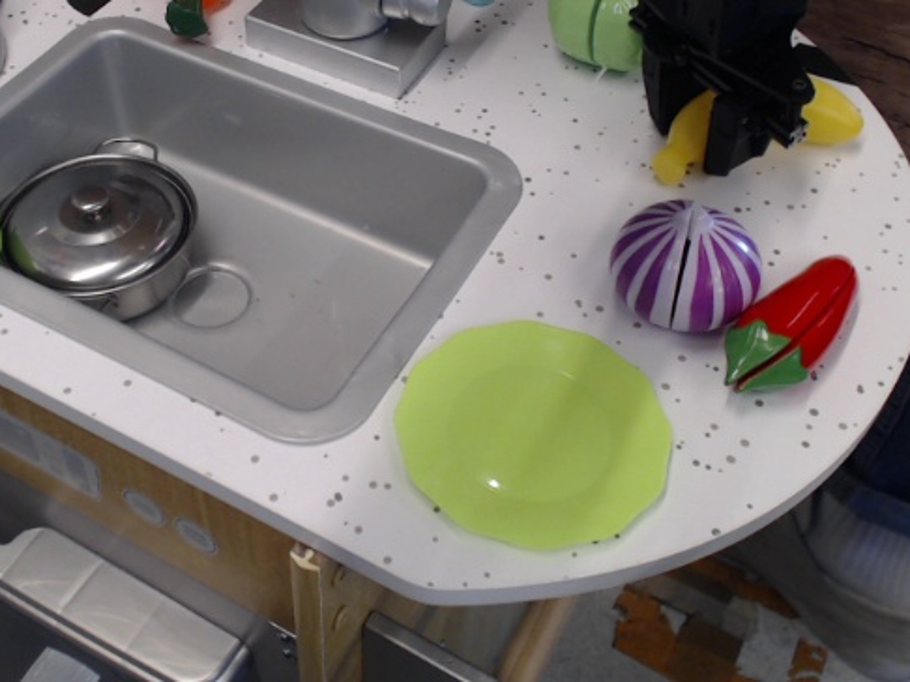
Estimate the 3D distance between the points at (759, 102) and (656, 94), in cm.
6.1
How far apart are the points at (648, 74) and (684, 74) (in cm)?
1.7
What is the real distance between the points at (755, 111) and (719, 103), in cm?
1.5
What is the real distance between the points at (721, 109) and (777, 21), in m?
0.04
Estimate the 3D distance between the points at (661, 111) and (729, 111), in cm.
5.8
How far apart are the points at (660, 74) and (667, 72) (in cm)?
0.5
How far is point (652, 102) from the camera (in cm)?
52.3
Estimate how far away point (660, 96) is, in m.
0.52
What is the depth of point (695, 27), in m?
0.47
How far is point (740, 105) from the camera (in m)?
0.46
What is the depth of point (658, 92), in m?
0.51
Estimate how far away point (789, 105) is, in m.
0.45
